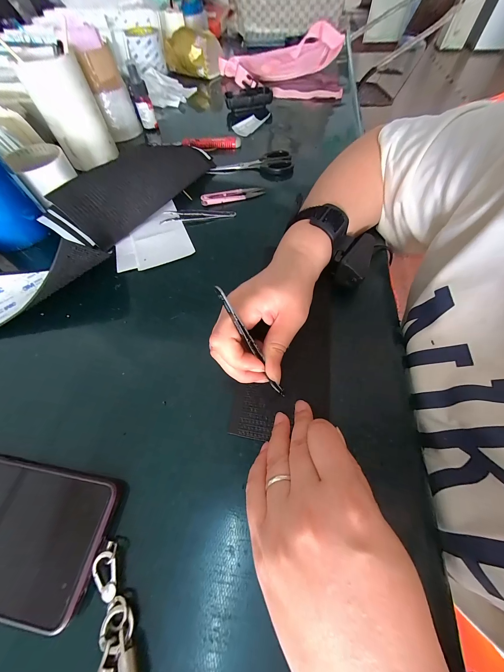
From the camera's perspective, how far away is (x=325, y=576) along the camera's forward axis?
0.099m

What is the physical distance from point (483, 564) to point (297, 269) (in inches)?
9.30

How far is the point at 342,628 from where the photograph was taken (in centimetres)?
9.2

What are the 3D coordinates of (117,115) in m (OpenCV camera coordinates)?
(-0.267, -0.438, 0.459)

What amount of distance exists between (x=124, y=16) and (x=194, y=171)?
27.01 inches

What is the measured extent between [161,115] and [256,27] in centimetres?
59.9

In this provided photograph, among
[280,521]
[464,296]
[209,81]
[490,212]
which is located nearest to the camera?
[280,521]

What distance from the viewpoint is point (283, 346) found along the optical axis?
198 millimetres

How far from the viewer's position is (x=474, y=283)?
0.631ft

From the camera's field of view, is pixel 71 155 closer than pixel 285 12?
Yes

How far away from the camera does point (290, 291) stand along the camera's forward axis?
0.194 m

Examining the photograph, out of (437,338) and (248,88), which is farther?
(248,88)

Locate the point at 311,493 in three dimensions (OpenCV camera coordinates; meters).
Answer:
(0.031, 0.081, 0.119)

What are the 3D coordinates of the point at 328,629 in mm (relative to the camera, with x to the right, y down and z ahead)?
(31, 119, 93)

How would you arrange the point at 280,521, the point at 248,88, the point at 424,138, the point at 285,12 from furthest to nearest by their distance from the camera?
the point at 285,12, the point at 248,88, the point at 424,138, the point at 280,521

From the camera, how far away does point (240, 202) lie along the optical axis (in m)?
0.368

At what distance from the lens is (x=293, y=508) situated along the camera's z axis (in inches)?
4.68

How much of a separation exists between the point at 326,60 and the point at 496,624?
103.0cm

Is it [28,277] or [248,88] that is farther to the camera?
[248,88]

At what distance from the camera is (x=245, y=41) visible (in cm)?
78.0

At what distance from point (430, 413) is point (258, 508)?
174mm

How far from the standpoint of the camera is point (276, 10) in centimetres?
74.2
